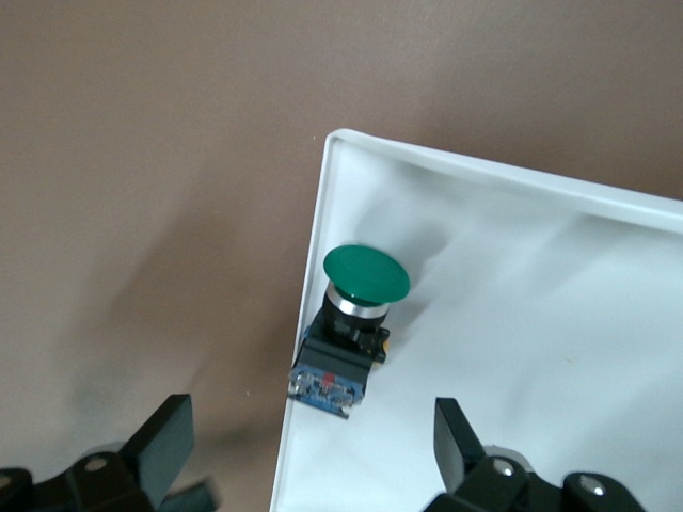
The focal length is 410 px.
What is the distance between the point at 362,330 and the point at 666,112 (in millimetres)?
199

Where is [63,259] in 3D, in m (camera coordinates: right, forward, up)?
(-0.223, 0.324, -0.002)

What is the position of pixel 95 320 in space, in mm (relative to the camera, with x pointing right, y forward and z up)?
(-209, 344, -53)

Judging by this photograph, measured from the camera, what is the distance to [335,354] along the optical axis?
0.188 m

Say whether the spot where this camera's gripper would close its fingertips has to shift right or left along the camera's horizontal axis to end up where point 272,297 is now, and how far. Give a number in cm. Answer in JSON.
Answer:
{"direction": "left", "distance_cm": 4.2}

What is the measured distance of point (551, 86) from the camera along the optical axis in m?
0.221

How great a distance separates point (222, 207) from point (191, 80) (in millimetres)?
81

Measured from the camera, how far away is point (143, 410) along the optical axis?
37.8 centimetres

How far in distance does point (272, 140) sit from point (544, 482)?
224 mm

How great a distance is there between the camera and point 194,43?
0.243 metres

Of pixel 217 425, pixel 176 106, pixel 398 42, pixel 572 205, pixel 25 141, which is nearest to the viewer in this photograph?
pixel 572 205

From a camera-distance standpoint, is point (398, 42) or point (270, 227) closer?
point (398, 42)

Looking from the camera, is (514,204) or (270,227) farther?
(270,227)

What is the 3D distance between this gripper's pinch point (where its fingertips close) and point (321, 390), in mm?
34

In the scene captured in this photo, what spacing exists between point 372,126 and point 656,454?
236 mm

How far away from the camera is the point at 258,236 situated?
0.287 metres

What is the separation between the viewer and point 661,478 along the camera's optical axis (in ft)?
0.724

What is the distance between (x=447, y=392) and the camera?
22.4cm

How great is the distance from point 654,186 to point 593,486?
0.204 m

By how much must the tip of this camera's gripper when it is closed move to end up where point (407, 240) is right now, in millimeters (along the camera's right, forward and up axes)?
(41, 32, 68)

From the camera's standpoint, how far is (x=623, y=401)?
0.207m

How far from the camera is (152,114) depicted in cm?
26.5

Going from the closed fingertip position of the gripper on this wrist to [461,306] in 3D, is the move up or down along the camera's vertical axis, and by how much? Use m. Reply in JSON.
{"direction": "up", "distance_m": 0.036}

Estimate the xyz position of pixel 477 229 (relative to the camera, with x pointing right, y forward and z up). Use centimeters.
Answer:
(6.1, 18.8, 1.3)

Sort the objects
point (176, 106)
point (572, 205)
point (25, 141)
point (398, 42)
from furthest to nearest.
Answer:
1. point (25, 141)
2. point (176, 106)
3. point (398, 42)
4. point (572, 205)

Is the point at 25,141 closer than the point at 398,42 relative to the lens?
No

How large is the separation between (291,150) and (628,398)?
22.9cm
